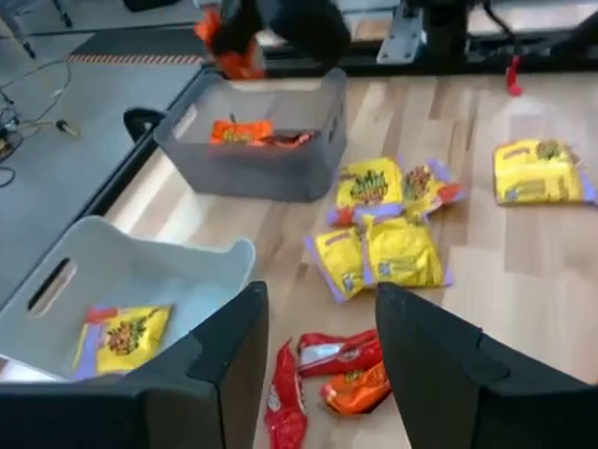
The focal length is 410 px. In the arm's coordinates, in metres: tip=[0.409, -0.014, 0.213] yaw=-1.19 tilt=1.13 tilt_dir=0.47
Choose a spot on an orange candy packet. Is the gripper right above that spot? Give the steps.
Orange candy packet: at (355, 391)
Spot straight below the gripper: below the picture
Offset right in the picture ~ 0.002 m
Offset up in the picture ~ 0.052 m
Picture right, in the arm's axes = (cos(yaw), sin(yaw)) = (cos(-1.19), sin(-1.19)) = (0.372, -0.928)
Picture up, in the arm's axes = (-sin(yaw), cos(yaw)) = (0.928, 0.372)
Move = offset right * picture right + offset up * picture up = 0.002 * (0.372, -0.928) + 0.052 * (0.928, 0.372) = (0.049, 0.017) m
Target = tip + move = (0.409, -0.014) + (0.049, 0.017) = (0.458, 0.003) m
Length of the move = sqrt(0.049**2 + 0.017**2) = 0.052 m
Lined up (within 0.02 m)? 0.052 >= 0.02, so no
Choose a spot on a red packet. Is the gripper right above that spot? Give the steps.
Red packet: at (330, 354)
Spot straight below the gripper: below the picture
Offset right in the picture ~ -0.013 m
Offset up in the picture ~ 0.081 m
Picture right, in the arm's axes = (cos(yaw), sin(yaw)) = (cos(-1.19), sin(-1.19)) = (0.372, -0.928)
Picture up, in the arm's axes = (-sin(yaw), cos(yaw)) = (0.928, 0.372)
Move = offset right * picture right + offset up * picture up = -0.013 * (0.372, -0.928) + 0.081 * (0.928, 0.372) = (0.070, 0.042) m
Target = tip + move = (0.409, -0.014) + (0.070, 0.042) = (0.479, 0.028) m
Length of the move = sqrt(0.070**2 + 0.042**2) = 0.082 m
Lined up (within 0.02 m)? 0.082 >= 0.02, so no
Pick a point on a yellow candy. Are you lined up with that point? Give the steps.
Yellow candy: at (538, 173)
Spot straight below the gripper: below the picture
Offset right in the picture ~ 0.194 m
Offset up in the picture ~ 0.232 m
Picture right, in the arm's axes = (cos(yaw), sin(yaw)) = (cos(-1.19), sin(-1.19)) = (0.372, -0.928)
Picture up, in the arm's axes = (-sin(yaw), cos(yaw)) = (0.928, 0.372)
Move = offset right * picture right + offset up * picture up = 0.194 * (0.372, -0.928) + 0.232 * (0.928, 0.372) = (0.287, -0.094) m
Target = tip + move = (0.409, -0.014) + (0.287, -0.094) = (0.696, -0.108) m
Length of the move = sqrt(0.287**2 + (-0.094)**2) = 0.302 m
Lined up (within 0.02 m)? 0.302 >= 0.02, so no
